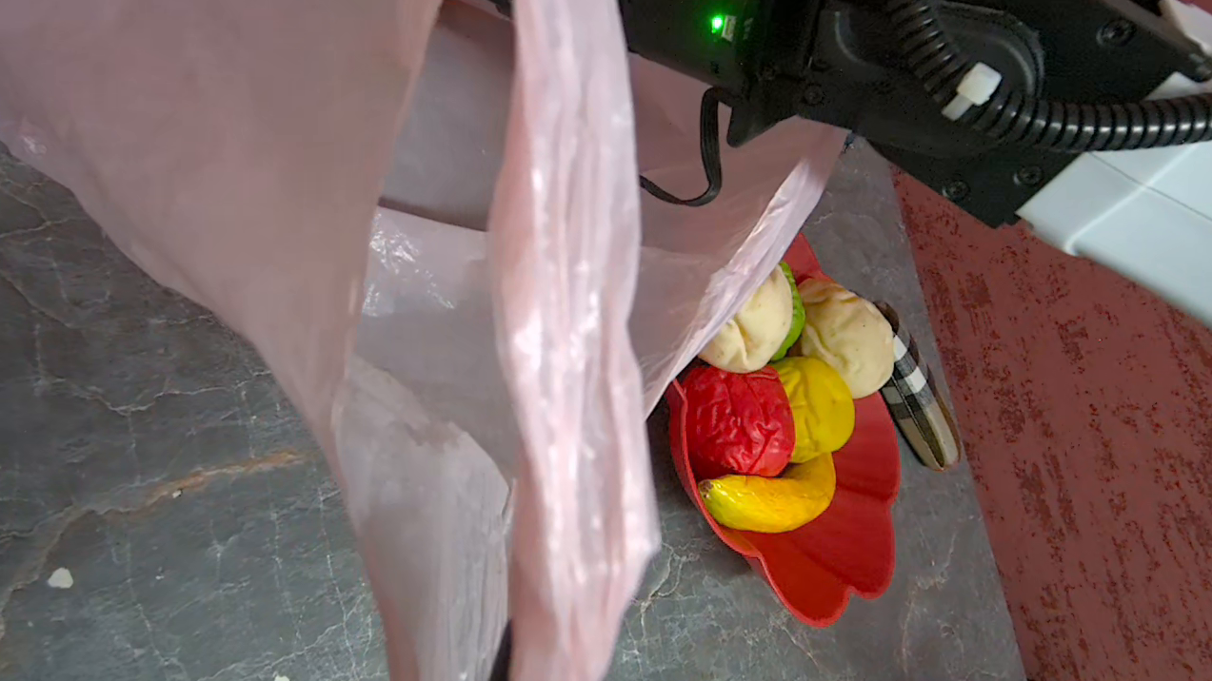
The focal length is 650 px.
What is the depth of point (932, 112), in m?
0.177
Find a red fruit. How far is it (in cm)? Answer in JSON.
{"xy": [741, 422], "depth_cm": 36.6}
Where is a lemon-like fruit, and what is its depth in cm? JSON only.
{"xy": [817, 391], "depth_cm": 40.6}
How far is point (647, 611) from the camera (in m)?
0.348
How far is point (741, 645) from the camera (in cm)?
38.6
